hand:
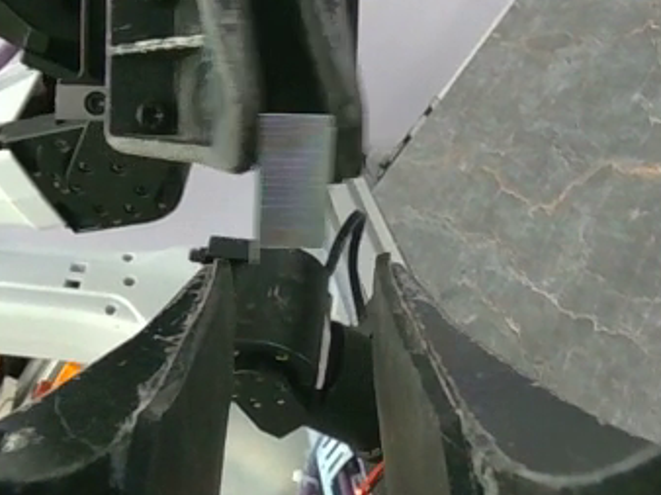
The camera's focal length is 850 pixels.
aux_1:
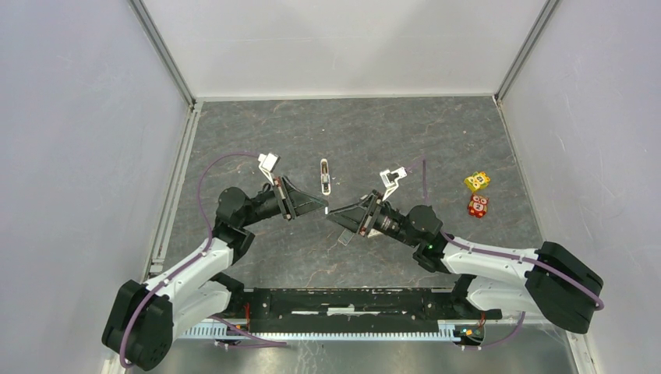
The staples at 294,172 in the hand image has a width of 13 mm.
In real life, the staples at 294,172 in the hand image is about 23 mm long.
